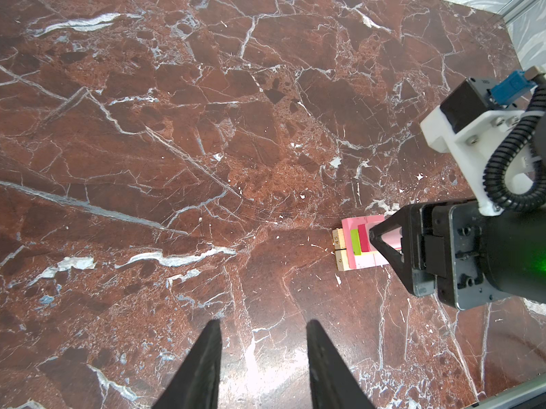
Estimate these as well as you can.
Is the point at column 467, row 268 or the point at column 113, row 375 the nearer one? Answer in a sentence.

Weighing the point at column 467, row 268 against the point at column 113, row 375 for camera distance, the nearer is the point at column 467, row 268.

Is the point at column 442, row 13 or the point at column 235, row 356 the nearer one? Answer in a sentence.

Weighing the point at column 442, row 13 against the point at column 235, row 356 for camera distance, the nearer is the point at column 235, row 356.

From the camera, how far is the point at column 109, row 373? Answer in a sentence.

Looking through the camera, the point at column 109, row 373 is about 218 millimetres away.

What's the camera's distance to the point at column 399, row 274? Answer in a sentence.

Measured from the camera, the point at column 399, row 274 is 203 millimetres away.

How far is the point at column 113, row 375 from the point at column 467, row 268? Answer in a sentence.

A string stretched from the point at column 113, row 375 to the point at column 467, row 268 would measure 313 millimetres.

